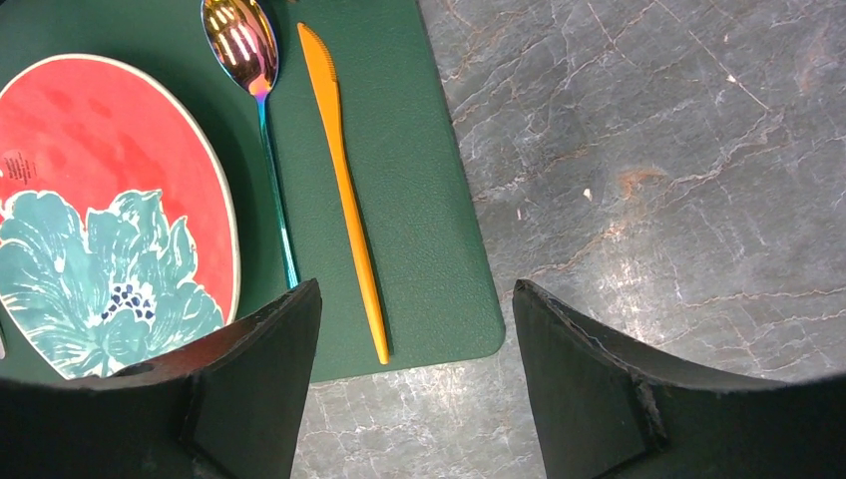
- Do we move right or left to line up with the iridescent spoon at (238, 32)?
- left
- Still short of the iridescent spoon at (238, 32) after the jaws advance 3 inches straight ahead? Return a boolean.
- true
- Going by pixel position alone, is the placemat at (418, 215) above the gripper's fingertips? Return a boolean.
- true
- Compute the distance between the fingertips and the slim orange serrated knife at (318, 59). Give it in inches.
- 5.9 inches
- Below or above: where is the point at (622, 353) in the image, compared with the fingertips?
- below
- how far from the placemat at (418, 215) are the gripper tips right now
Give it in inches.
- 3.4 inches
